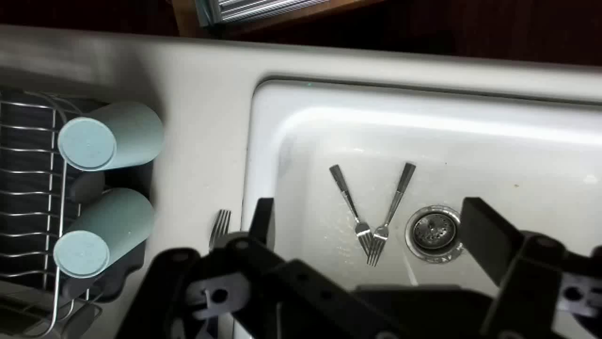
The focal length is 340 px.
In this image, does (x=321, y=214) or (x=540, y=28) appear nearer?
(x=321, y=214)

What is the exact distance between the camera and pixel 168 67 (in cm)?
48.2

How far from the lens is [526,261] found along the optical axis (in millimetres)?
99

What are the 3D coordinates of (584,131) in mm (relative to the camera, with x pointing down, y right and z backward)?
(-47, 337, -413)

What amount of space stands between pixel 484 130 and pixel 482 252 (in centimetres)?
33.7

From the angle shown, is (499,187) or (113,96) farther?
(499,187)

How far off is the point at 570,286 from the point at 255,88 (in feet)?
1.36

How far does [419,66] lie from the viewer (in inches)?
17.05

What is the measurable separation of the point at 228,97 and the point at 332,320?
1.431 feet

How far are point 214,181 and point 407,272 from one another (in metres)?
0.41

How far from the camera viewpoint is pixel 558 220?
0.60 metres

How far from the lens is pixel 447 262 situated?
0.65m

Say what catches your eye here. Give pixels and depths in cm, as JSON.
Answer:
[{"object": "drain", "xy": [434, 233], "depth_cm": 64.6}, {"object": "dish rack", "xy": [52, 197], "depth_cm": 49.3}]

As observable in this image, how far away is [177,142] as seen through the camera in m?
0.50

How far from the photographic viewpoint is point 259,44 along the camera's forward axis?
0.47 m

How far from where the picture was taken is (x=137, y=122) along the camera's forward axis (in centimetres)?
43.7

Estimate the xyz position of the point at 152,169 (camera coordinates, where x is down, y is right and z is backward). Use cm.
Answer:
(-0.3, -22.1, -50.8)
